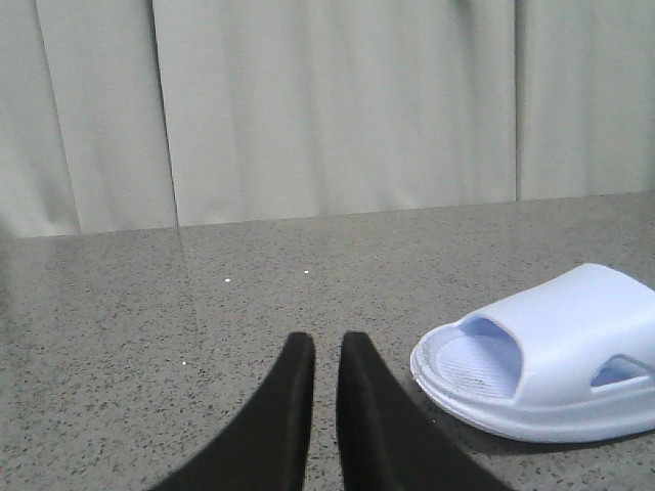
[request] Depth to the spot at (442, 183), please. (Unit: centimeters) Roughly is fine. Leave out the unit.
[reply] 64
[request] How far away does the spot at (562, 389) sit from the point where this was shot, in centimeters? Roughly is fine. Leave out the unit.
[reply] 23
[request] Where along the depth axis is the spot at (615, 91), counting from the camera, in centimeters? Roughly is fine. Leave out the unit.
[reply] 64
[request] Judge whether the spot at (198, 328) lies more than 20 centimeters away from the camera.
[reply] yes
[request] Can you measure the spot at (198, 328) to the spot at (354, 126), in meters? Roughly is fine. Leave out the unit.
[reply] 0.34
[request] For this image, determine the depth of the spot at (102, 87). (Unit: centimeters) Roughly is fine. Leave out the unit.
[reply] 56
